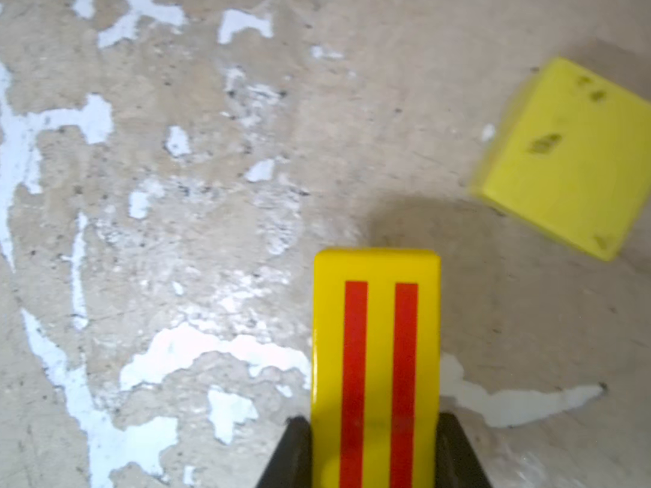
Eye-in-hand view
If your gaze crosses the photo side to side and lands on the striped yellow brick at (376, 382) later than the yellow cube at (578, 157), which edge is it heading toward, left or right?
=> left
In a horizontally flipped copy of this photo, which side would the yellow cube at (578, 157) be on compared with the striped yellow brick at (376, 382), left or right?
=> left
